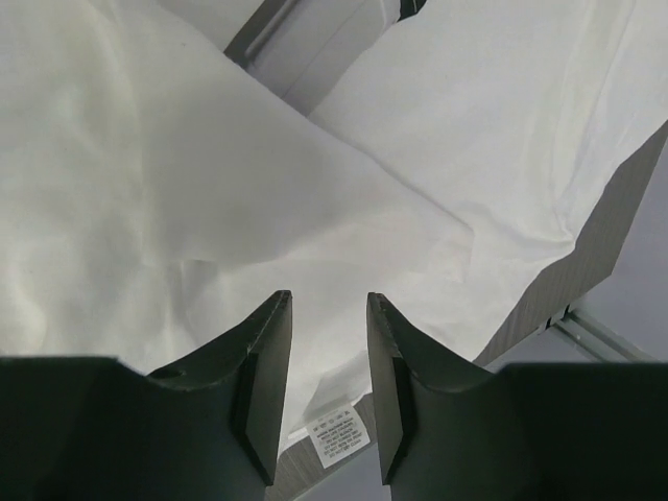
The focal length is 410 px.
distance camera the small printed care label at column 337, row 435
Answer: 220 mm
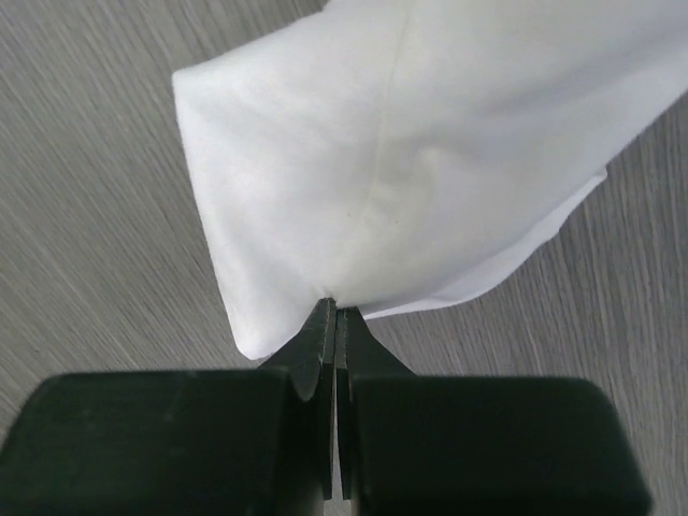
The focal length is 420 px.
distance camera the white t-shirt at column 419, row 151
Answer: 144 mm
